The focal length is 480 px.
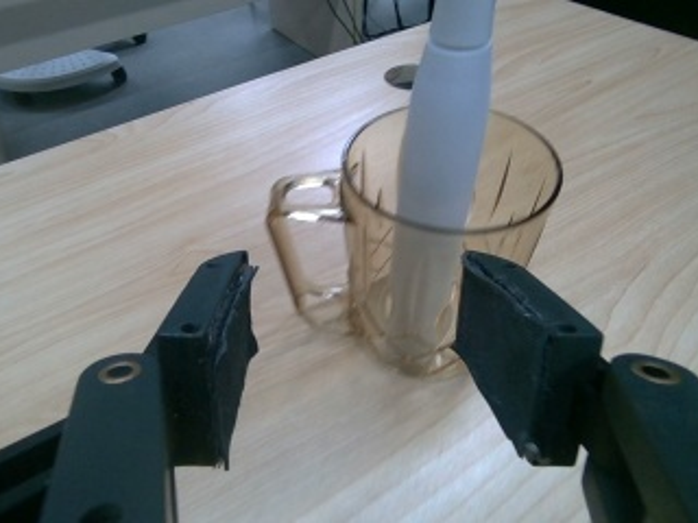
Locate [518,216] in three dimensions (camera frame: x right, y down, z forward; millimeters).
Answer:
(66, -18, 193)

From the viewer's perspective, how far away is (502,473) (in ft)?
0.650

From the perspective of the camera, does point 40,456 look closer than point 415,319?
Yes

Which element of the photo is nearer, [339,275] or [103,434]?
[103,434]

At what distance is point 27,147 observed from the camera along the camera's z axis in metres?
1.347

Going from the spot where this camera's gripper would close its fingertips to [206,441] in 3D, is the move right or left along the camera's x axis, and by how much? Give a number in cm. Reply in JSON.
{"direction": "left", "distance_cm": 2.2}

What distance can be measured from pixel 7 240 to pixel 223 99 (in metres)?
0.207

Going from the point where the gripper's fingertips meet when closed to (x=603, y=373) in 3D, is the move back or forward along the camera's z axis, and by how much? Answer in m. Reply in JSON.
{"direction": "back", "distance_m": 0.041}

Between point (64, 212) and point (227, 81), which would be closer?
point (64, 212)

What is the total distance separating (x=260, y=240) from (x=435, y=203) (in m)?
0.157

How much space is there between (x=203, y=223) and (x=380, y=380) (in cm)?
15.4

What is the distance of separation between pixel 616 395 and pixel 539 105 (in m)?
0.372

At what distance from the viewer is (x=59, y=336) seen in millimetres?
239

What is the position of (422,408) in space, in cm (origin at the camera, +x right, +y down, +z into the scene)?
(3.2, 6.6, 21.7)

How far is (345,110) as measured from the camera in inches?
15.37

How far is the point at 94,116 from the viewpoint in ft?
4.788

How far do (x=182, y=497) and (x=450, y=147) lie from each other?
169mm

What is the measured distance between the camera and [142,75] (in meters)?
1.641

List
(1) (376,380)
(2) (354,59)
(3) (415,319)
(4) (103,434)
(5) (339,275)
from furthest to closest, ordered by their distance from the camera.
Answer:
(2) (354,59) > (5) (339,275) > (1) (376,380) > (3) (415,319) > (4) (103,434)

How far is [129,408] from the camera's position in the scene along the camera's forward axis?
0.058 meters

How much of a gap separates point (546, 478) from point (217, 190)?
0.251 meters

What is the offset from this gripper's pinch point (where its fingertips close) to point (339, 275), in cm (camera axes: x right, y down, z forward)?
(-0.5, 0.0, 15.5)

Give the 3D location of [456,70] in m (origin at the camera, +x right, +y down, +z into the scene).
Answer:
(0.028, -0.050, 0.126)

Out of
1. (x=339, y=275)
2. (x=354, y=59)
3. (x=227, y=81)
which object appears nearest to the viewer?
(x=339, y=275)

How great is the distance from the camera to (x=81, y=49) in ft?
3.665

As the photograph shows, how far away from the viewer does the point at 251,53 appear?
1750 mm

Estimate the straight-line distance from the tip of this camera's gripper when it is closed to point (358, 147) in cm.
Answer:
9.0
